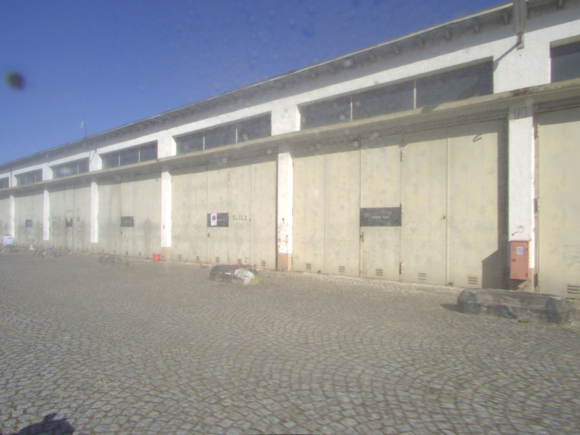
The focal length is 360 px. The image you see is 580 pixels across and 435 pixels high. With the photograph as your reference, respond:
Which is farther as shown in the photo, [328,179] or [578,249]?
[328,179]

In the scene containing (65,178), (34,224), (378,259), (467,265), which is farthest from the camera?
(34,224)

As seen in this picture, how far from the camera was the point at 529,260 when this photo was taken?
6.92 m

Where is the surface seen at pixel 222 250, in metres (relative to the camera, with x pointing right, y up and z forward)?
(-2.37, -1.11, 12.43)

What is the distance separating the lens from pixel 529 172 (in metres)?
7.16

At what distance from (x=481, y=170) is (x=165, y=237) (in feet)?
37.0

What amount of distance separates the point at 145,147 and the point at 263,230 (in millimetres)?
7625

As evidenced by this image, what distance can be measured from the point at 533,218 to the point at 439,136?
101 inches

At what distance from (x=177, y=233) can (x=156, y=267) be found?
1.99m

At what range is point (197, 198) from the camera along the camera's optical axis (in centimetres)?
1330

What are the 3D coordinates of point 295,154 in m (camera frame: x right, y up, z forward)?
(0.18, 1.82, 10.71)

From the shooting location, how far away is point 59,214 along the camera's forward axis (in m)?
20.5

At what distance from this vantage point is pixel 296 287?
8.31 metres

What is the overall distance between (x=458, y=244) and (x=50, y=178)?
22.5m

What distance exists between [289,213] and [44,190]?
752 inches

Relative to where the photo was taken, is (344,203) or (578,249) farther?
(344,203)

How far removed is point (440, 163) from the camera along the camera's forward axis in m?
8.29

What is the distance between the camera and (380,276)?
9042 millimetres

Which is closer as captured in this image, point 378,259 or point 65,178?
point 378,259

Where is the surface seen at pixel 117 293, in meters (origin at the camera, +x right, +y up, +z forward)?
(-3.73, -1.57, 7.62)

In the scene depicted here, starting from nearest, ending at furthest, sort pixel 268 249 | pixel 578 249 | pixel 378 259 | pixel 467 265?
pixel 578 249 → pixel 467 265 → pixel 378 259 → pixel 268 249

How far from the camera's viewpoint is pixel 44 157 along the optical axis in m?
21.7

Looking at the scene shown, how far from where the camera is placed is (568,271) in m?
6.88
